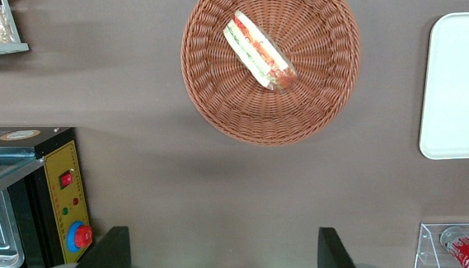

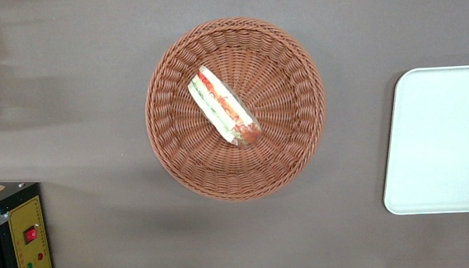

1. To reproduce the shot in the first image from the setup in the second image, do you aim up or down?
down
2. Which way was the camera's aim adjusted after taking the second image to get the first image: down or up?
down
